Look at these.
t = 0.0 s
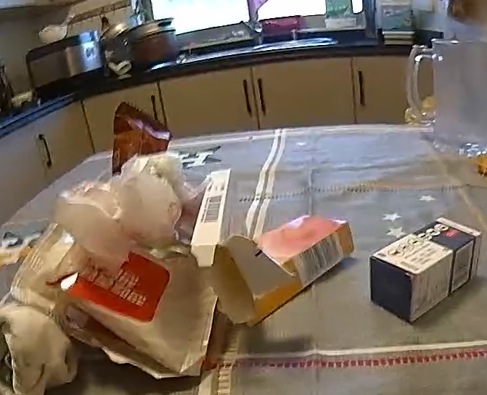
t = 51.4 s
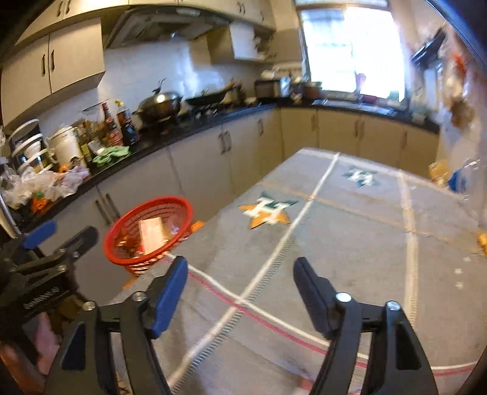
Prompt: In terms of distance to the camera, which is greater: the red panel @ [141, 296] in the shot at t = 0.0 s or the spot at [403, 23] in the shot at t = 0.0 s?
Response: spot at [403, 23] in the shot at t = 0.0 s

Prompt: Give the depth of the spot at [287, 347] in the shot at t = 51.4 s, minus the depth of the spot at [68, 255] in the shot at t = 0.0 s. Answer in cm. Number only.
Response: -8.8

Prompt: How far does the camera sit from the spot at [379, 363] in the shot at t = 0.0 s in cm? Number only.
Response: 21.4

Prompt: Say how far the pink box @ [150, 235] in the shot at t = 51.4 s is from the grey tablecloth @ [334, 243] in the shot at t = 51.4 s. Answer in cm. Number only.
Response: 32.6

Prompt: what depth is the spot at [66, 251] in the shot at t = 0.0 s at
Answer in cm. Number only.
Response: 23.9

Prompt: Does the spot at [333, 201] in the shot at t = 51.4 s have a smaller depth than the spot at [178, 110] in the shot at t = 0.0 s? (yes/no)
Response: Yes.

